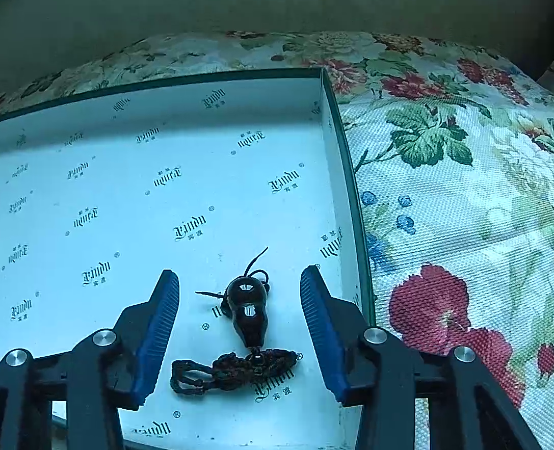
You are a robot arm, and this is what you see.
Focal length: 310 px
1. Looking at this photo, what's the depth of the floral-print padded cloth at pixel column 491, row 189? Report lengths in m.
Around 0.175 m
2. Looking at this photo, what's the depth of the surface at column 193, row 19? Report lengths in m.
Around 0.360 m
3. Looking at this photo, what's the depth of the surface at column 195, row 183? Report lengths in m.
Around 0.181 m
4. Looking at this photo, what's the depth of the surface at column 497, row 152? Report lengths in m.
Around 0.192 m
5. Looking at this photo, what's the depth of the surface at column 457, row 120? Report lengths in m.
Around 0.212 m
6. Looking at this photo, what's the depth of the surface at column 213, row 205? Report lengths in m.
Around 0.172 m
